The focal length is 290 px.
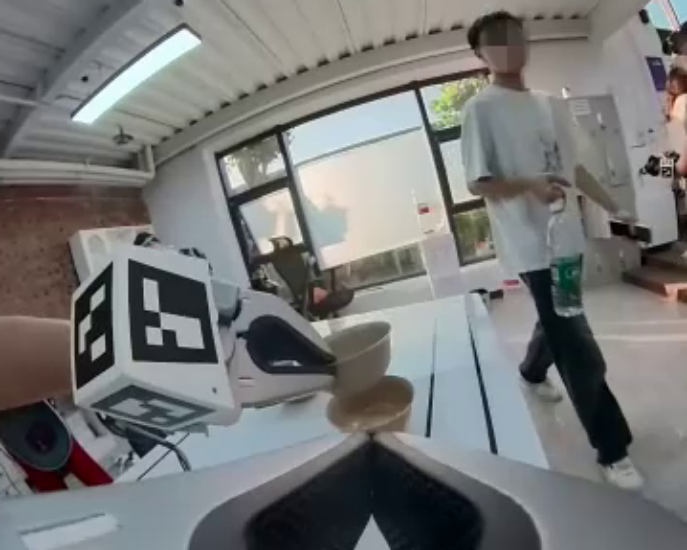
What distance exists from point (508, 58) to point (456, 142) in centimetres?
248.3

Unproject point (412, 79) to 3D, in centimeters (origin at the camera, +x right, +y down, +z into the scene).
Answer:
(74.4, -224.0, 291.1)

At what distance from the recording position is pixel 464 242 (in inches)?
128.36

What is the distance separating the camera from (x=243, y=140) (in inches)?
137.42

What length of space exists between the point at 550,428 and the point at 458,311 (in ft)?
3.414

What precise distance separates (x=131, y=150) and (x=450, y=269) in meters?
4.070

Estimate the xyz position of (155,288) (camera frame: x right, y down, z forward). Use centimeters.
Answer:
(-10.0, 0.6, 14.3)

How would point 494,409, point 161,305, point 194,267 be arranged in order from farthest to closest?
1. point 494,409
2. point 194,267
3. point 161,305

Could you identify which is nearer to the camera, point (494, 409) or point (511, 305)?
point (494, 409)

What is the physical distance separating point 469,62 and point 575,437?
355.7 centimetres

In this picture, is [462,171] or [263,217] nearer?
[462,171]

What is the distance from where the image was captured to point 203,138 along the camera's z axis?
326.5 centimetres

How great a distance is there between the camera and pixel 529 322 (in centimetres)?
209.8

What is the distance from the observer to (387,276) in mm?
3554

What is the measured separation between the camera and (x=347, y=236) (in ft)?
11.562

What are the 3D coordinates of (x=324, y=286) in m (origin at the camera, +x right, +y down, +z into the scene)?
(-0.219, 0.130, 3.275)

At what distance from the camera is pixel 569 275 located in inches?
27.81

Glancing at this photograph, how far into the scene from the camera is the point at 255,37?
2.072 m

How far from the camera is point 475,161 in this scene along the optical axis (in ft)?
2.862

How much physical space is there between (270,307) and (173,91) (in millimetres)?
3261

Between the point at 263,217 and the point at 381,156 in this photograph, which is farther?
the point at 263,217

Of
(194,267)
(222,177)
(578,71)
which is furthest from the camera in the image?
(222,177)

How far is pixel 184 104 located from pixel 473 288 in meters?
3.645
